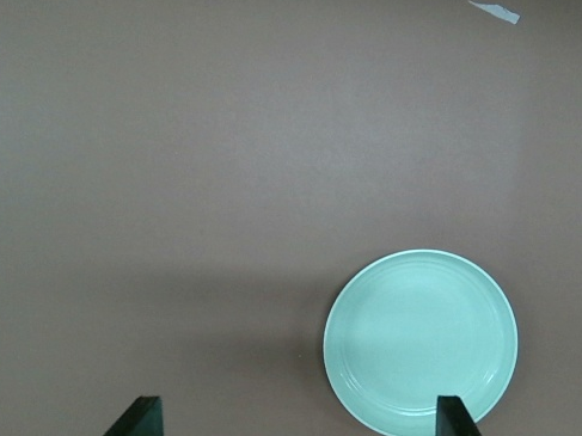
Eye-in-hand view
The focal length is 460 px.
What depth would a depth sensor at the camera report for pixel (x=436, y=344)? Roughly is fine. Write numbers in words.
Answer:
forty-seven centimetres
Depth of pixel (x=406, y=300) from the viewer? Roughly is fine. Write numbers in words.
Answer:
forty-seven centimetres
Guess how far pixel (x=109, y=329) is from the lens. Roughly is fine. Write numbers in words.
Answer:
fifty centimetres
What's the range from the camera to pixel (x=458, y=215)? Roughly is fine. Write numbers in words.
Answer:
forty-seven centimetres
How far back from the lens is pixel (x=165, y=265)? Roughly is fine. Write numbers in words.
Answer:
forty-nine centimetres
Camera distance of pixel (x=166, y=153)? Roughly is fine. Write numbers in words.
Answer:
forty-nine centimetres
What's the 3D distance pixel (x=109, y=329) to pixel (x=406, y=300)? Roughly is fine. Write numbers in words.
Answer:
thirty-one centimetres
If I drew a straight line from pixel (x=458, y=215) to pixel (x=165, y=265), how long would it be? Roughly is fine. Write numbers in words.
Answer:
thirty-one centimetres
